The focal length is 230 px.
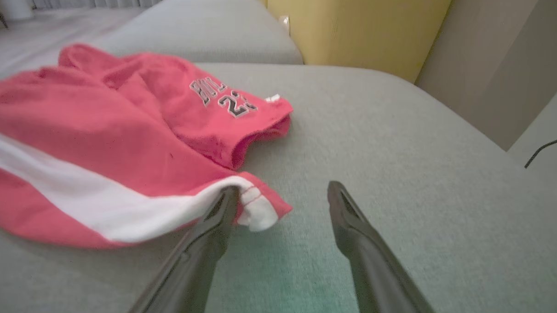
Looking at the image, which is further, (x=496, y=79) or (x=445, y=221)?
(x=496, y=79)

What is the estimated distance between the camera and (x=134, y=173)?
0.499 ft

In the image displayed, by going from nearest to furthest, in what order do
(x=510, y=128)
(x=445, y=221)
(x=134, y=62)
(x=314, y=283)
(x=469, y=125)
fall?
(x=314, y=283)
(x=445, y=221)
(x=134, y=62)
(x=469, y=125)
(x=510, y=128)

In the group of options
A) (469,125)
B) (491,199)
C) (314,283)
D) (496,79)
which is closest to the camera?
(314,283)

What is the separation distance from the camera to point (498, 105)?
1.739ft

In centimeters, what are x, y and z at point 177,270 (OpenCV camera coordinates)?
(-3.0, 3.4, 6.6)

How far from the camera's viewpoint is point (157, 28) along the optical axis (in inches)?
24.74

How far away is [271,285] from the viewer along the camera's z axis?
132 millimetres

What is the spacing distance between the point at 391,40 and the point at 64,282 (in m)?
0.70

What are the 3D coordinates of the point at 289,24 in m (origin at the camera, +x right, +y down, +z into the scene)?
(0.042, -0.486, 0.862)

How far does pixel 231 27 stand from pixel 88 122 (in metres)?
0.63

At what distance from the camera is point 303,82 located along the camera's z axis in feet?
1.15

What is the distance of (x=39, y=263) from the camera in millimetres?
126

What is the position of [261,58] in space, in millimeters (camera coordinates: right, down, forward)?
(-45, -257, 614)

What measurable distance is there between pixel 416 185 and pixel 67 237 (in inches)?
10.30

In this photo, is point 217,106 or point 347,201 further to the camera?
point 217,106

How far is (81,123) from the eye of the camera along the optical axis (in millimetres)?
158

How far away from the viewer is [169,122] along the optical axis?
0.626 feet

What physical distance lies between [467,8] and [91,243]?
2.540ft

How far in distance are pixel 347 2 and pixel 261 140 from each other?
1.533ft

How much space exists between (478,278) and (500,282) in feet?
0.05

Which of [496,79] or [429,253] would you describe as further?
[496,79]

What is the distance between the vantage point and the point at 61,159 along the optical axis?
0.16 meters
